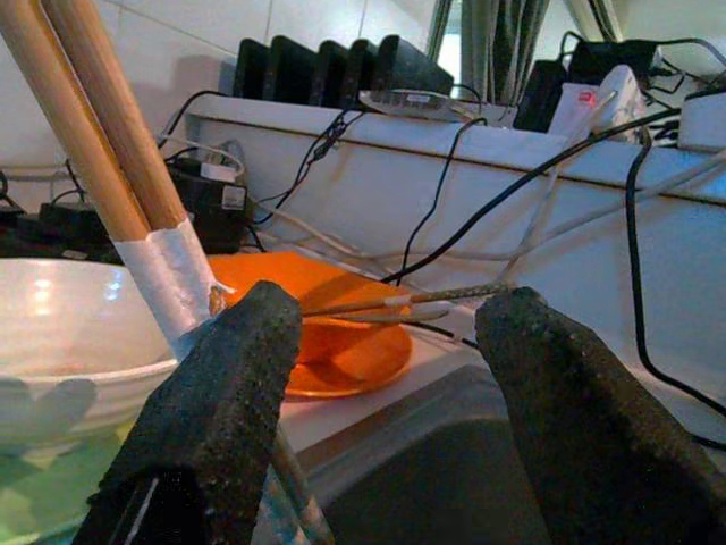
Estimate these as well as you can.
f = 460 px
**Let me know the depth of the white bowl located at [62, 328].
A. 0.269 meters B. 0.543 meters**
A

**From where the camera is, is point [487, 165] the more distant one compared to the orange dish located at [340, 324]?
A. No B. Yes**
B

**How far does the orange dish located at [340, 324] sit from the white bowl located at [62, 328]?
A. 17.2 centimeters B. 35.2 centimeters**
A

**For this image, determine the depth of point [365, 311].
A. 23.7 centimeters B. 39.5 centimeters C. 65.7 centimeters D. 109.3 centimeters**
B

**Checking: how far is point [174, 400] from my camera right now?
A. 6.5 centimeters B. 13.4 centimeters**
A

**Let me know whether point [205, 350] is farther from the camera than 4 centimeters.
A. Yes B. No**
A

